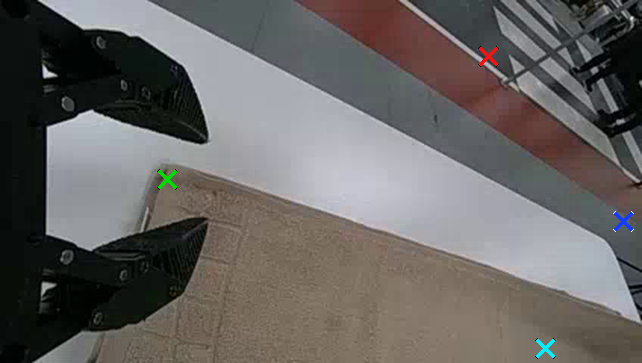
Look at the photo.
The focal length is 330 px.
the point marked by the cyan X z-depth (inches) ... 18
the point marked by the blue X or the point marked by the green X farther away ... point marked by the blue X
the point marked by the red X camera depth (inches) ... 129
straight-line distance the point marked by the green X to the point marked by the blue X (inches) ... 179
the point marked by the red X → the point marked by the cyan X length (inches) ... 137
